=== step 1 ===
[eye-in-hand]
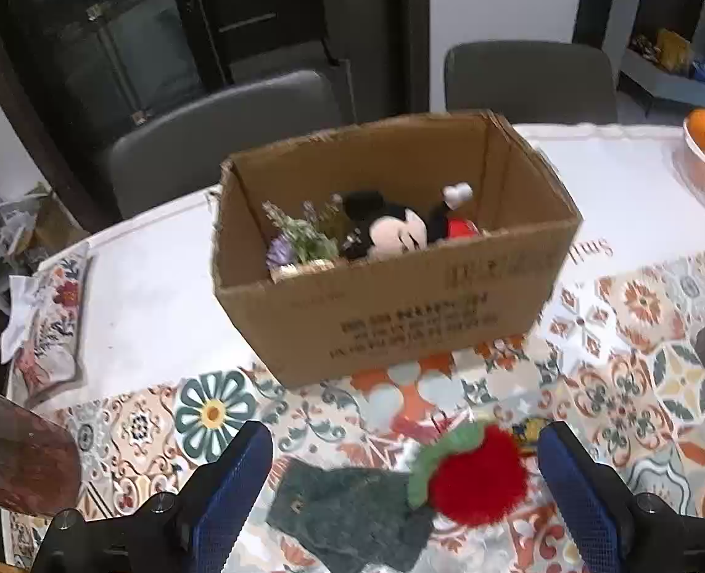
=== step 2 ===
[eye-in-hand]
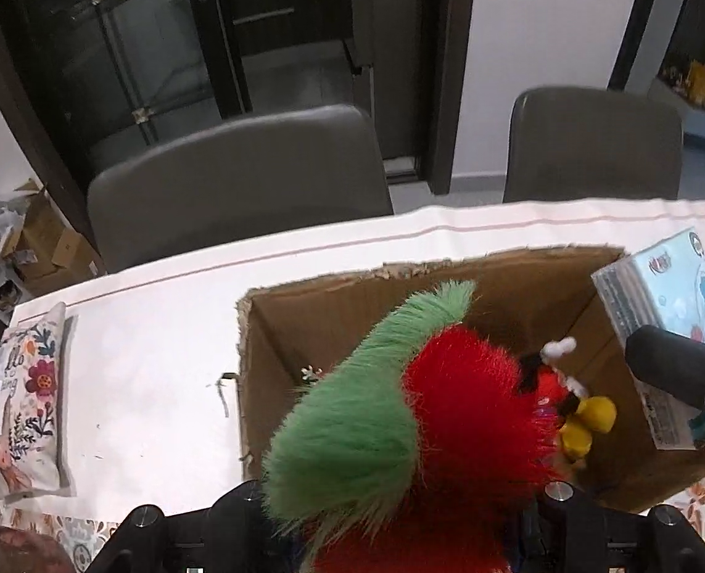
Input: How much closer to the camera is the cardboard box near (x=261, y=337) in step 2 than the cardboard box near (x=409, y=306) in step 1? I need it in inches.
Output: 1.7 in
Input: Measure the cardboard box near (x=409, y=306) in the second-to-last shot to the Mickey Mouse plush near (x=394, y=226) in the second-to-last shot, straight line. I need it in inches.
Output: 4.2 in
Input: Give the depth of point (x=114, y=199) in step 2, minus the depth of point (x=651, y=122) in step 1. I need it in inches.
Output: -53.6 in
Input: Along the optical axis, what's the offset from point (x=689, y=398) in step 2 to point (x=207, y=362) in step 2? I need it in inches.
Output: 10.8 in
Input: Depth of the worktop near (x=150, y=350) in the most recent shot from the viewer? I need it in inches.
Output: 14.2 in
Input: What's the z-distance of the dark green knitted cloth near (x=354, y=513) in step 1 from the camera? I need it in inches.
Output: 8.9 in
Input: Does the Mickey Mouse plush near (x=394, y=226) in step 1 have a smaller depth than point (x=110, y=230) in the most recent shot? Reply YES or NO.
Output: YES
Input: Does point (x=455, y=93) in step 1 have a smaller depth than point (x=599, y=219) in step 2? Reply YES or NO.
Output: NO
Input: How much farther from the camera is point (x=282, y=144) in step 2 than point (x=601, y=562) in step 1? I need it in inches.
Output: 13.4 in
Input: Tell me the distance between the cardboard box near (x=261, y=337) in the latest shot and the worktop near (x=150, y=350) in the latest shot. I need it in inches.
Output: 9.1 in
